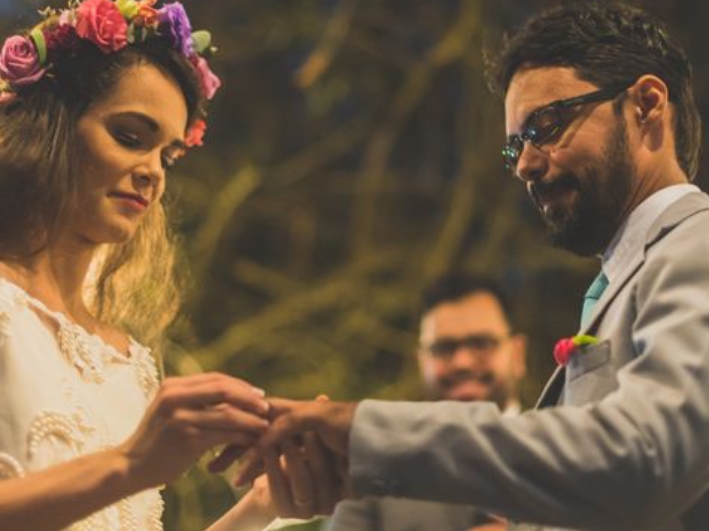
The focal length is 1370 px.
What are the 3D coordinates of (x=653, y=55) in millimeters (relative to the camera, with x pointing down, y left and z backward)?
(-415, -591, -2713)

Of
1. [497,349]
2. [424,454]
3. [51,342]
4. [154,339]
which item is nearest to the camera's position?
[424,454]

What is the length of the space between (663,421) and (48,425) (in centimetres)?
105

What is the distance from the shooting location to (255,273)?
266 inches

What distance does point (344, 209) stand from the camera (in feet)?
22.8

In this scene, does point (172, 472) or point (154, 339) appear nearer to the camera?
point (172, 472)

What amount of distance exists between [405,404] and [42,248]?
89cm

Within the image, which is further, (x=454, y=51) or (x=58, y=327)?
(x=454, y=51)

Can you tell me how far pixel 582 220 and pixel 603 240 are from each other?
0.06 metres

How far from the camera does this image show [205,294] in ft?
22.0

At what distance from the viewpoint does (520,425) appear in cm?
208

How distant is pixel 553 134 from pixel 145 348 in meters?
0.99

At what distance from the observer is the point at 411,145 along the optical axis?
713 cm

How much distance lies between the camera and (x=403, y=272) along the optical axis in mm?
6807

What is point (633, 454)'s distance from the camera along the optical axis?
6.66 feet

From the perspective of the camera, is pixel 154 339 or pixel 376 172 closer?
pixel 154 339

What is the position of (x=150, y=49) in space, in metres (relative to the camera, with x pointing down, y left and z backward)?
(-0.45, 0.43, -2.84)

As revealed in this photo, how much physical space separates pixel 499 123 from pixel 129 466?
4.43 metres

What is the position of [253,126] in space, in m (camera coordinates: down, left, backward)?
(-0.70, 0.51, -6.89)

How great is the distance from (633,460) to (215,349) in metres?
4.45

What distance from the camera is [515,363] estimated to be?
4394 mm

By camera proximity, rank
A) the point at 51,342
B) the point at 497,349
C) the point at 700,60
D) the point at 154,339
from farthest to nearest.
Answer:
the point at 700,60, the point at 497,349, the point at 154,339, the point at 51,342

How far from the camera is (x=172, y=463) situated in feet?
7.16
